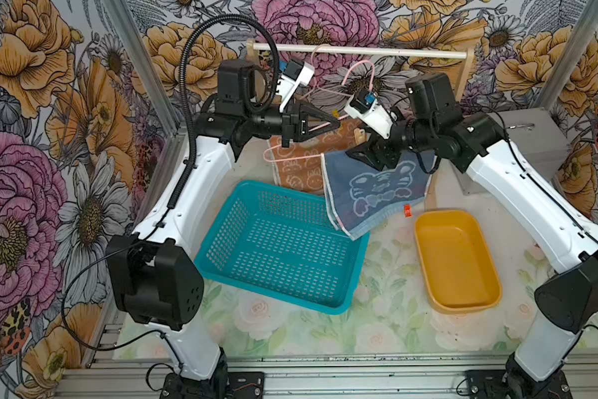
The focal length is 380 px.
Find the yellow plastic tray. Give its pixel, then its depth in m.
(458, 265), 0.923 m
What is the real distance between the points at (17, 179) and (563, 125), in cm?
131.9
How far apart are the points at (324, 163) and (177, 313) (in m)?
0.39
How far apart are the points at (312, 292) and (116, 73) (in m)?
0.74
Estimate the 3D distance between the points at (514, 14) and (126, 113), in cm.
106.0
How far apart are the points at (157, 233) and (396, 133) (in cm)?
39.7
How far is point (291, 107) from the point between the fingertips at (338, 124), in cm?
9.3
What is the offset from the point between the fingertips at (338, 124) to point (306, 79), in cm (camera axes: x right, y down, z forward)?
-5.3, -7.2, -4.9
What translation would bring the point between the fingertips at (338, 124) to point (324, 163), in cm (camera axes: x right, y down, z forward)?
-2.7, 7.2, 7.6
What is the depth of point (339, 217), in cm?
87.7
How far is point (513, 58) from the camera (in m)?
1.09
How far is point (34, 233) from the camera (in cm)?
70.8
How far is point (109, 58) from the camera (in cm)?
93.9
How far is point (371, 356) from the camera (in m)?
0.82
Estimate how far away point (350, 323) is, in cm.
84.4
